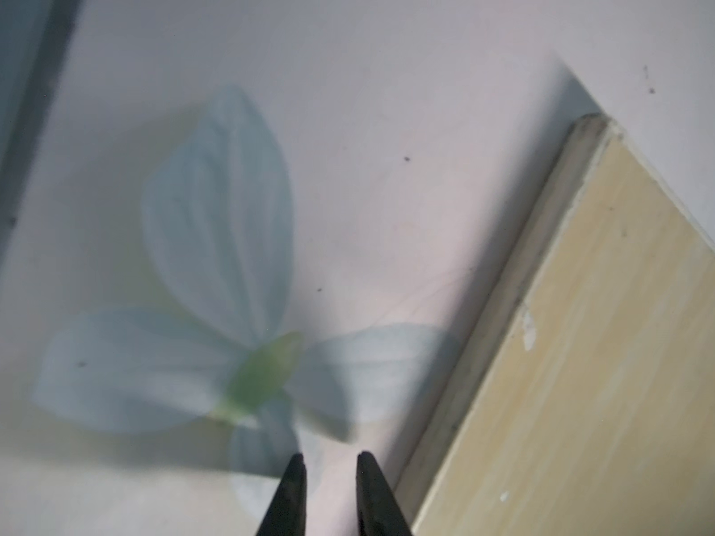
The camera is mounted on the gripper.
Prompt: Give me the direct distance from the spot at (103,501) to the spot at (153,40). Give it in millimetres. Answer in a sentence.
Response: The straight-line distance between the spot at (103,501) and the spot at (153,40) is 109 millimetres.

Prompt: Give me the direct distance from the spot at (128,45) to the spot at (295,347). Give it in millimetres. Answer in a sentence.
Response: The straight-line distance between the spot at (128,45) and the spot at (295,347) is 77 millimetres.

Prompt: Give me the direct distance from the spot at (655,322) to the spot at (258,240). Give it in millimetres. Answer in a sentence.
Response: The straight-line distance between the spot at (655,322) and the spot at (258,240) is 173 millimetres.

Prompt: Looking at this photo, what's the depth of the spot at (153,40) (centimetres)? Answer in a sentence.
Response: The distance between the lens and the spot at (153,40) is 6.4 centimetres.

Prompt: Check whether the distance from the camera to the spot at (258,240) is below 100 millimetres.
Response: yes

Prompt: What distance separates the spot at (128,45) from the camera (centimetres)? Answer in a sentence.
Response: In camera coordinates, the spot at (128,45) has a depth of 6.2 centimetres.

